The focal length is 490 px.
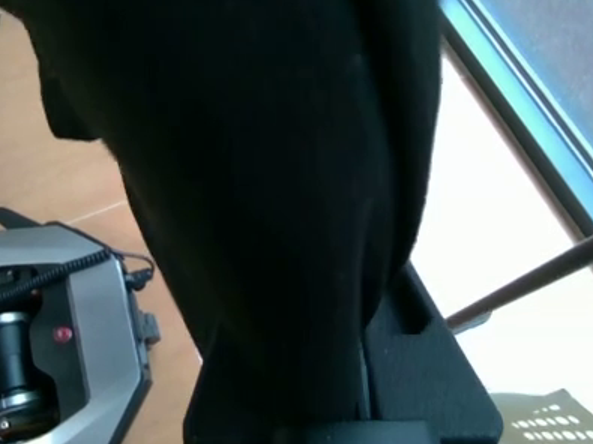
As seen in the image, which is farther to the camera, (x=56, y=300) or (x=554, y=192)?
(x=554, y=192)

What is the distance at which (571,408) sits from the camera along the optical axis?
778 mm

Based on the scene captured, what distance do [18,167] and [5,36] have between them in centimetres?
43.8

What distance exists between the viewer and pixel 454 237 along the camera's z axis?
1164 millimetres

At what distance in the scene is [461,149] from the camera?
4.004 feet

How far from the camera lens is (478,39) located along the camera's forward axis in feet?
4.130

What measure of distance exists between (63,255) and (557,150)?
3.578 ft

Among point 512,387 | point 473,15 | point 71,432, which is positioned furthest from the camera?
point 473,15

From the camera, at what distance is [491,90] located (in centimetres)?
123.2

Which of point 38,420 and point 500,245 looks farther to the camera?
point 500,245

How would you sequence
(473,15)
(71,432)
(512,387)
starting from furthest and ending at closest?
1. (473,15)
2. (512,387)
3. (71,432)

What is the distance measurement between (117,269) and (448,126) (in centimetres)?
87.2

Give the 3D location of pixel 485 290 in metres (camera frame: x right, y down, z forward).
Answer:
(0.429, 0.155, 1.123)

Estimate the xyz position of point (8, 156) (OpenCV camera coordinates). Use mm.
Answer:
(-757, -171, 1220)

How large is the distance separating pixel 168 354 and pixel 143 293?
0.155m

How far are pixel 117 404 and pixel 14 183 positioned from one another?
0.696 meters

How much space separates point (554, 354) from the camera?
106.9cm

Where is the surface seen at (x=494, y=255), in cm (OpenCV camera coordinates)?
(45.8, 7.8, 114.2)

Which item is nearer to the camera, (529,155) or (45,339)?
(45,339)

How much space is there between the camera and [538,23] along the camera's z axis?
115.0 cm

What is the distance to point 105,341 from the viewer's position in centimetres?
85.3

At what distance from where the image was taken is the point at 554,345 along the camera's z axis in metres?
1.074

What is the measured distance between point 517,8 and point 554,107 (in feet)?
0.869
